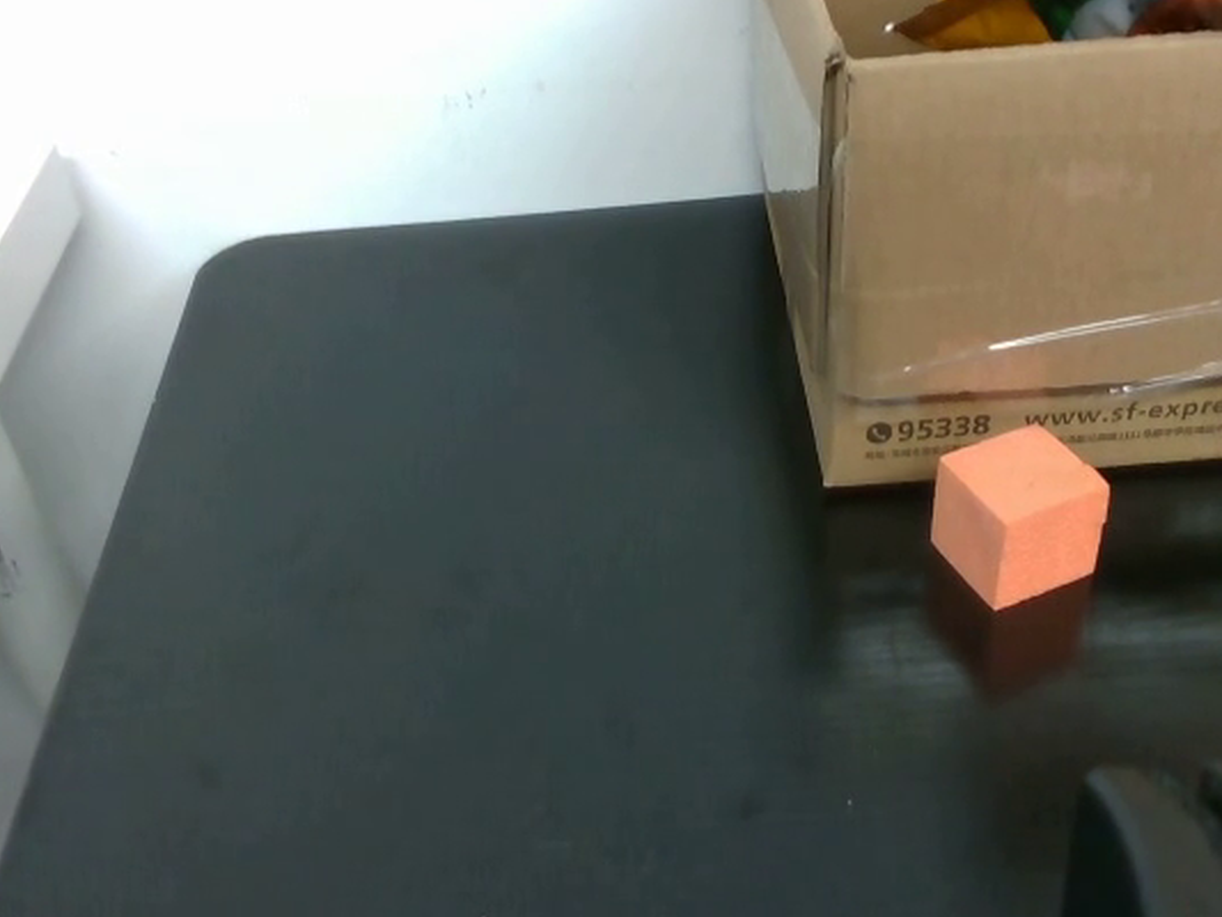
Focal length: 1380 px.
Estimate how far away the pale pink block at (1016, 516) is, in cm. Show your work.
Physical span ≈ 5.7 cm
Opposite edges: (935, 547), (1107, 482)
Span in the image = √((1107 - 935)² + (547 - 482)²) = 184 px
Depth = focal length · physical span / span in the image = 1380 · 5.7 / 184 = 42.8 cm
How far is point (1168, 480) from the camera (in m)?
0.46
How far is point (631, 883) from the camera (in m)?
0.36
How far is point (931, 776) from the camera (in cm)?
37.6
